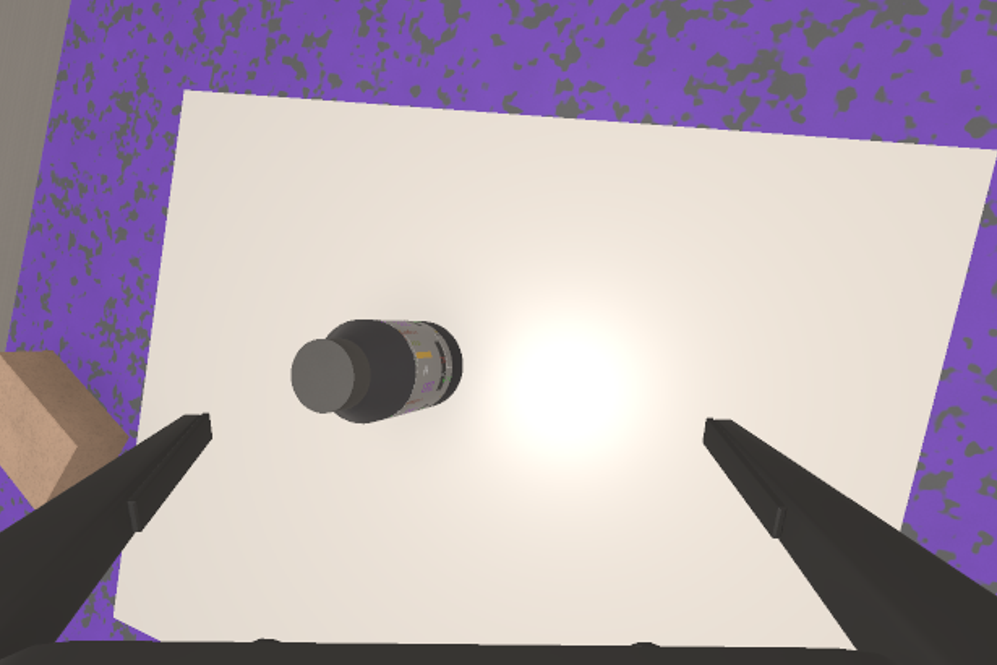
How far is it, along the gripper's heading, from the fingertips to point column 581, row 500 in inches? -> About 5.7 inches.
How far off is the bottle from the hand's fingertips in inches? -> It measures 5.2 inches.
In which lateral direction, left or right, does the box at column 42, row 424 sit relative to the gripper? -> Left for the box.
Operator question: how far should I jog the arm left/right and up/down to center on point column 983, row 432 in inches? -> Move the gripper 8.2 inches to the right and 2.1 inches down.
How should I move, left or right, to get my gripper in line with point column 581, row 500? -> Hmm, right.
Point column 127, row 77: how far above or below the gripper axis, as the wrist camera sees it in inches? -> Moving 3.4 inches up aligns it.
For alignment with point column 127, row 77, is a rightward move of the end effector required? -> no
